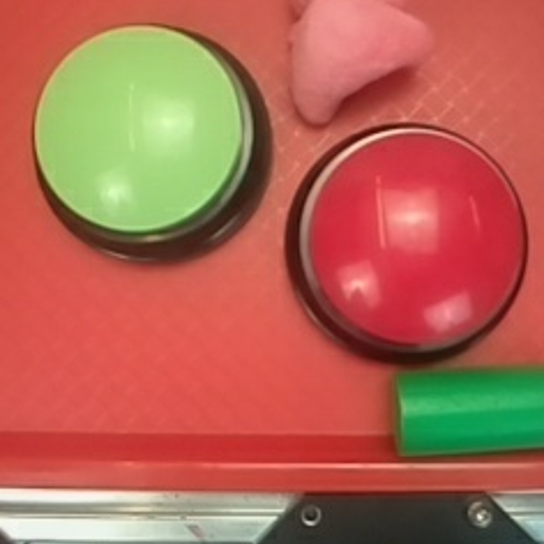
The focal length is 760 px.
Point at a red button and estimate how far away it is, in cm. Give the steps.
Position in the image: (409, 233)
Opposite edges: (412, 127), (412, 356)
Apparent span = 356 - 127 = 229 px
Actual span ≈ 7.7 cm
Depth = focal length * actual span / apparent span = 760 * 7.7 / 229 = 25.6 cm
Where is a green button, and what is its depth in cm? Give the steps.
Position in the image: (141, 132)
Opposite edges: (35, 131), (252, 131)
Apparent span = 252 - 35 = 217 px
Actual span ≈ 7.2 cm
Depth = focal length * actual span / apparent span = 760 * 7.2 / 217 = 25.2 cm
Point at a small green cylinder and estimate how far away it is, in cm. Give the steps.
Position in the image: (489, 409)
Opposite edges: (486, 370), (489, 453)
Apparent span = sqrt((489 - 486)^2 + (453 - 370)^2) = 83 px
Actual span ≈ 2.9 cm
Depth = focal length * actual span / apparent span = 760 * 2.9 / 83 = 26.6 cm
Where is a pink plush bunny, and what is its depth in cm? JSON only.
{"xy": [342, 17], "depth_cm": 24.7}
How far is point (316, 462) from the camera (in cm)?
26.8
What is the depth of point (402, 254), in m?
0.25
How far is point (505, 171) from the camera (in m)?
0.28
